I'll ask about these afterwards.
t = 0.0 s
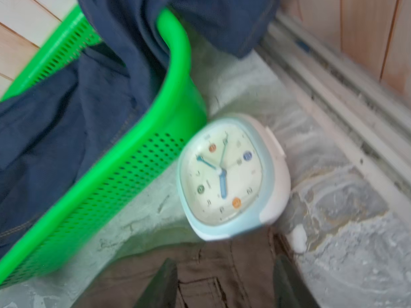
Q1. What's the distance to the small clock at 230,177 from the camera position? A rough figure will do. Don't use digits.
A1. Nineteen centimetres

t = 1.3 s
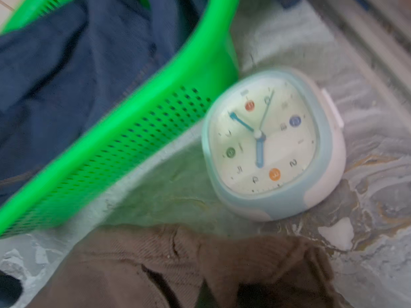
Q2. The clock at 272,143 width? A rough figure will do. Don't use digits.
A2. Ten centimetres

